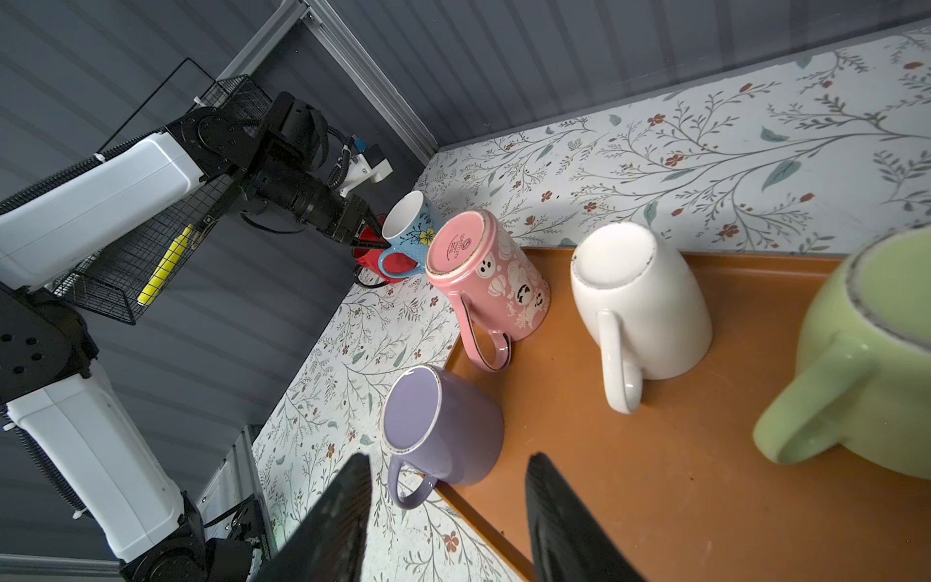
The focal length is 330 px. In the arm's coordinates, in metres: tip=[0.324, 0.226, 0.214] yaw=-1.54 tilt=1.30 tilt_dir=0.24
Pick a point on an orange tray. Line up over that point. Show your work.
Orange tray: at (703, 512)
Going straight down, the gripper lands at: (638, 558)
Gap right in the picture ~ 0.046 m
Gap up in the picture ~ 0.019 m
Picture right, in the arm's axes = (cos(yaw), sin(yaw)) = (cos(-1.54), sin(-1.54)) = (0.031, -1.000)
Picture up, in the arm's axes = (-sin(yaw), cos(yaw)) = (1.000, 0.031)
Move = gap right * picture right + gap up * picture up = 0.046 * (0.031, -1.000) + 0.019 * (1.000, 0.031) = (0.020, -0.045) m
Goal = tip + move = (0.324, 0.226) + (0.020, -0.045) = (0.344, 0.181) m
Distance to move = sqrt(0.020**2 + (-0.045)**2) = 0.049 m
Already lined up (within 0.02 m)? 0.049 >= 0.02, so no
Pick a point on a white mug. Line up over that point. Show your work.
White mug: at (635, 285)
Going straight down, the gripper lands at: (638, 558)
Gap right in the picture ~ 0.065 m
Gap up in the picture ~ 0.107 m
Picture right, in the arm's axes = (cos(yaw), sin(yaw)) = (cos(-1.54), sin(-1.54)) = (0.031, -1.000)
Picture up, in the arm's axes = (-sin(yaw), cos(yaw)) = (1.000, 0.031)
Move = gap right * picture right + gap up * picture up = 0.065 * (0.031, -1.000) + 0.107 * (1.000, 0.031) = (0.109, -0.062) m
Goal = tip + move = (0.324, 0.226) + (0.109, -0.062) = (0.433, 0.164) m
Distance to move = sqrt(0.109**2 + (-0.062)**2) = 0.125 m
Already lined up (within 0.02 m)? 0.125 >= 0.02, so no
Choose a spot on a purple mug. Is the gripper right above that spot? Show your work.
Purple mug: at (441, 421)
Going straight down, the gripper lands at: (638, 558)
Gap right in the picture ~ -0.100 m
Gap up in the picture ~ 0.080 m
Picture right, in the arm's axes = (cos(yaw), sin(yaw)) = (cos(-1.54), sin(-1.54)) = (0.031, -1.000)
Picture up, in the arm's axes = (-sin(yaw), cos(yaw)) = (1.000, 0.031)
Move = gap right * picture right + gap up * picture up = -0.100 * (0.031, -1.000) + 0.080 * (1.000, 0.031) = (0.077, 0.102) m
Goal = tip + move = (0.324, 0.226) + (0.077, 0.102) = (0.401, 0.328) m
Distance to move = sqrt(0.077**2 + 0.102**2) = 0.128 m
Lined up (within 0.02 m)? 0.128 >= 0.02, so no
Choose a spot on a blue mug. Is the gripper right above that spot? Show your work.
Blue mug: at (412, 225)
Going straight down, the gripper lands at: (638, 558)
Gap right in the picture ~ -0.137 m
Gap up in the picture ~ 0.326 m
Picture right, in the arm's axes = (cos(yaw), sin(yaw)) = (cos(-1.54), sin(-1.54)) = (0.031, -1.000)
Picture up, in the arm's axes = (-sin(yaw), cos(yaw)) = (1.000, 0.031)
Move = gap right * picture right + gap up * picture up = -0.137 * (0.031, -1.000) + 0.326 * (1.000, 0.031) = (0.322, 0.147) m
Goal = tip + move = (0.324, 0.226) + (0.322, 0.147) = (0.646, 0.373) m
Distance to move = sqrt(0.322**2 + 0.147**2) = 0.354 m
Lined up (within 0.02 m)? 0.354 >= 0.02, so no
